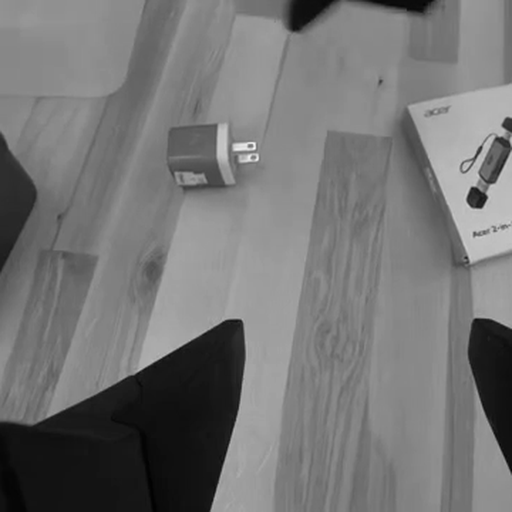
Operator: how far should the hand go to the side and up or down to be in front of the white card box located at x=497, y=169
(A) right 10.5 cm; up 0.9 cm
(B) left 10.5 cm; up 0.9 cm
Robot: (A)
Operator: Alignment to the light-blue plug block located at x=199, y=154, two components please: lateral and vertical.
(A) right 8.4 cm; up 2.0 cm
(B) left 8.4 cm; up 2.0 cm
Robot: (B)
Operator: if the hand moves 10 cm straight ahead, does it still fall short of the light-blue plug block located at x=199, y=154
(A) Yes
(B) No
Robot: (A)
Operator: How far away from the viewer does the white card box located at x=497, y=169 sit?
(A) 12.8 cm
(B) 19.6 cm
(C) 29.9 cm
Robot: (C)
